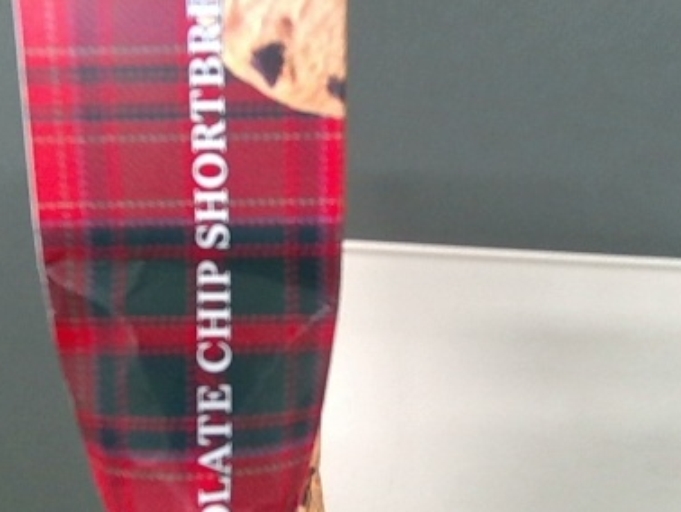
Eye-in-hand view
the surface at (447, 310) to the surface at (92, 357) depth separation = 32.5 centimetres
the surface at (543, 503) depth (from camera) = 42.6 centimetres
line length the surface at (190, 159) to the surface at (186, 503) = 3.9 centimetres
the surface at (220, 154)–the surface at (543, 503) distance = 41.1 centimetres
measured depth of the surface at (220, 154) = 7.3 centimetres
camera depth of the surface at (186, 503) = 7.7 centimetres
